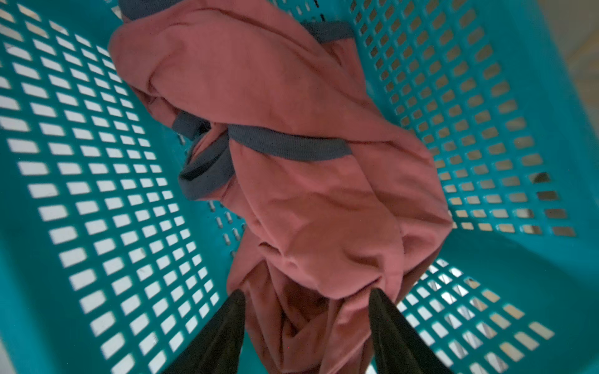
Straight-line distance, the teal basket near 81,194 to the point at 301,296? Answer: 0.153 metres
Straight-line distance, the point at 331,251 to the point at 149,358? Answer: 0.110 metres
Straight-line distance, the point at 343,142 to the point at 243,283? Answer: 0.133 metres
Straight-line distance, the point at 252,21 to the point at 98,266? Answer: 0.177 metres
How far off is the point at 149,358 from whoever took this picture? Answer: 0.108 metres
